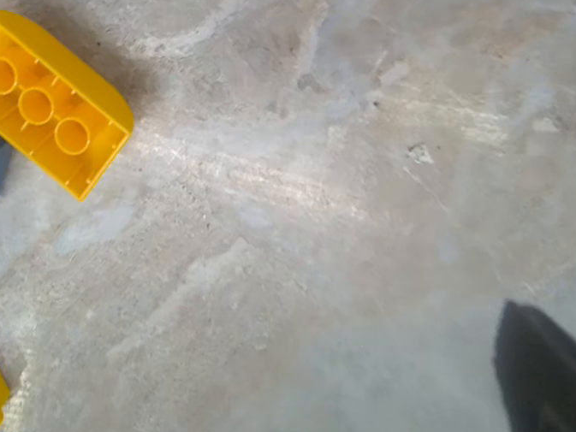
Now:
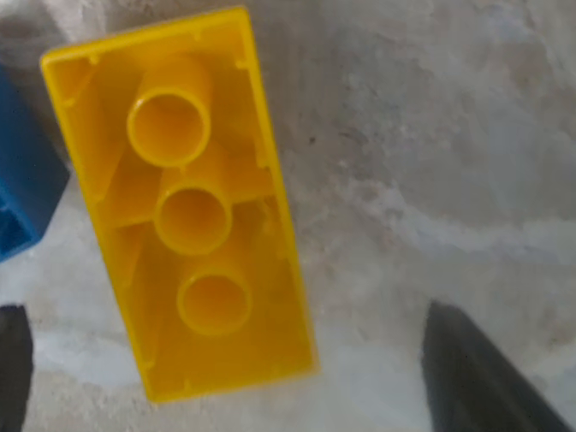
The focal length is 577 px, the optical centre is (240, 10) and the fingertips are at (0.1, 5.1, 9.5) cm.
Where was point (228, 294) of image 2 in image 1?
[77, 128]
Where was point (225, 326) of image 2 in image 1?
[83, 146]
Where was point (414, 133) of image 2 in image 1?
[135, 5]
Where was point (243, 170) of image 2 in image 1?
[44, 72]
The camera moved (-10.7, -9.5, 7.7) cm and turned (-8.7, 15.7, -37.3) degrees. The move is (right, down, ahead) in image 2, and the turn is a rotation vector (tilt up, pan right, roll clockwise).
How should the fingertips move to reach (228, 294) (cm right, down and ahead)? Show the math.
Same point in image 1: (77, 128)
Lens distortion: small
Corrected for the turn = (77, 128) rotated by (8.7, -15.7, 37.3) degrees = (-117, -138)
Parallax in y = -138 - 294 = -432 px
Pixels from centre = -138 - 10 = -148 px
Depth = (focal length * move down - pixels from centre * move ahead) / parallax = (577 * (-9.5) - (-148) * 7.7) / (-432) = (-5481.5 - (-1139.6)) / (-432) = -4341.9 / (-432) = 10.1 cm
Right of the camera: about -0.2 cm
Down from the camera: about 4.6 cm
Offset = (right, down, depth) - fingertips = (-0.2, 4.6, 10.1) - (0.1, 5.1, 9.5) = (-0.3, -0.5, 0.6) cm
Between the fingers? maybe
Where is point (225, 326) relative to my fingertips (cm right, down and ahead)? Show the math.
Same point in image 1: (83, 146)
Lens distortion: small
Corrected for the turn = (83, 146) rotated by (8.7, -15.7, 37.3) degrees = (-123, -118)
Parallax in y = -118 - 326 = -444 px
Pixels from centre = -118 - 10 = -128 px
Depth = (focal length * move down - pixels from centre * move ahead) / parallax = (577 * (-9.5) - (-128) * 7.7) / (-444) = (-5481.5 - (-985.6)) / (-444) = -4495.9 / (-444) = 10.1 cm
Right of the camera: about -0.2 cm
Down from the camera: about 5.2 cm
Offset = (right, down, depth) - fingertips = (-0.2, 5.2, 10.1) - (0.1, 5.1, 9.5) = (-0.3, 0.1, 0.6) cm
Between the fingers? yes
